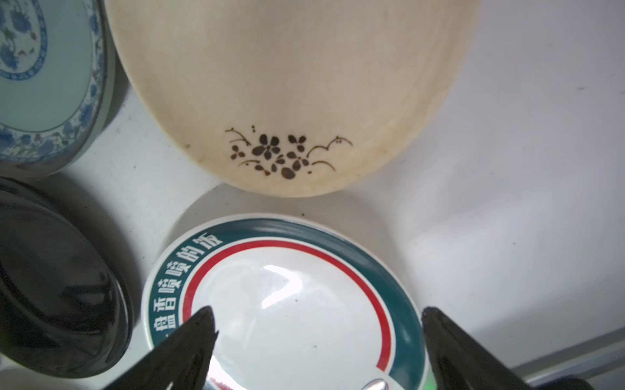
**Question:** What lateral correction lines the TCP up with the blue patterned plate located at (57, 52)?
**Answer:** The left-right offset of the blue patterned plate located at (57, 52) with respect to the end effector is 0.139 meters left.

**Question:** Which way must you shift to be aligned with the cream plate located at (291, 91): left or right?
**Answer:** With the gripper as reference, the cream plate located at (291, 91) sits to the left.

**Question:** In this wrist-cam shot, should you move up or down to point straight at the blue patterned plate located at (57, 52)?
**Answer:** As shown by the wrist cam, the gripper reaches the blue patterned plate located at (57, 52) in aim by moving up.

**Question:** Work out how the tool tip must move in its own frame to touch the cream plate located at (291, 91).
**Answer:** The fingertips will meet the cream plate located at (291, 91) after a gripper-frame move of 0.011 meters left, 0.081 meters up and 0.059 meters forward.

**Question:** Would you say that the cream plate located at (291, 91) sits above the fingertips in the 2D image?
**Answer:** Yes.

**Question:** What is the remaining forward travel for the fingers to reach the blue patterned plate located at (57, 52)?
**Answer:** Only counting the approach direction, the blue patterned plate located at (57, 52) is forward of the fingertip plane by 0.078 meters.

